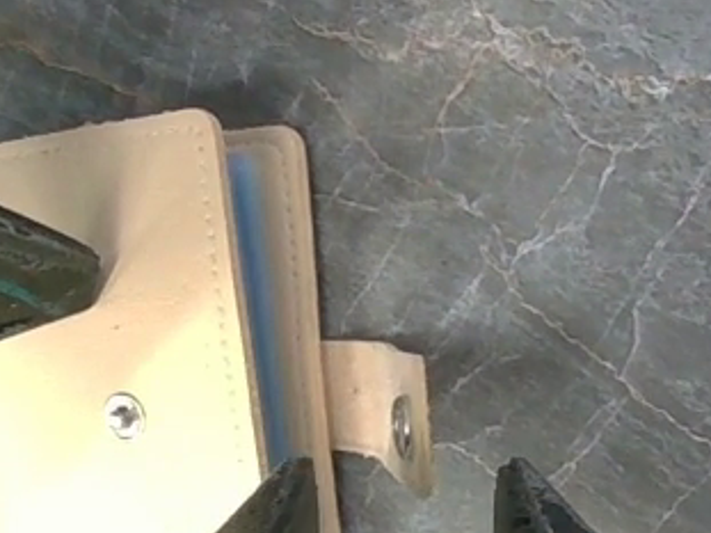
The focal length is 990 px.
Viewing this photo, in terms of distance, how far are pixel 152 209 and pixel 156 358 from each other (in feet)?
0.086

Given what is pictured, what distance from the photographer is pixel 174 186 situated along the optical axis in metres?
0.172

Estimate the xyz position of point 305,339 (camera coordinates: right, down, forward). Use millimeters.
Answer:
(-9, 14, 186)

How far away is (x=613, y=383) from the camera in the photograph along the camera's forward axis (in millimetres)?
172

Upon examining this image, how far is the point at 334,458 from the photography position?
0.635 feet

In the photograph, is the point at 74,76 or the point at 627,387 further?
the point at 74,76

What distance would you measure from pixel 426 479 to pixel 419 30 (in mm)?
82

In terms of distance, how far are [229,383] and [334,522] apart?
0.130 ft

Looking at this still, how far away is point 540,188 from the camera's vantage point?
6.85 inches

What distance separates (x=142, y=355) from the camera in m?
0.179

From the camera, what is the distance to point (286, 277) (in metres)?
0.184

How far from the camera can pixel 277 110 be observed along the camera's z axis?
0.626ft

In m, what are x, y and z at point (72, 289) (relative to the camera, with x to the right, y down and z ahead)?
(-0.048, 0.004, 0.171)

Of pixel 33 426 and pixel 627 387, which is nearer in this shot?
pixel 627 387

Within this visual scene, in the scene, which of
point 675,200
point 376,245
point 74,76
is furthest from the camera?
point 74,76

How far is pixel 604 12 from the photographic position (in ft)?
0.550

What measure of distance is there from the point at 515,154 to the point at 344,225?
35 millimetres

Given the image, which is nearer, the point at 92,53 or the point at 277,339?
the point at 277,339

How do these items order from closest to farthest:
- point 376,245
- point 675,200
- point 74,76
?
point 675,200
point 376,245
point 74,76

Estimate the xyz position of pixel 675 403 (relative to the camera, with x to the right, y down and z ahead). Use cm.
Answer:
(5.6, 2.4, 16.8)

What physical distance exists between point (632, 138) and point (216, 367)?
0.267 feet

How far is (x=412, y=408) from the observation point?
0.183 metres

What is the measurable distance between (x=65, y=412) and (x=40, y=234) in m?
0.044
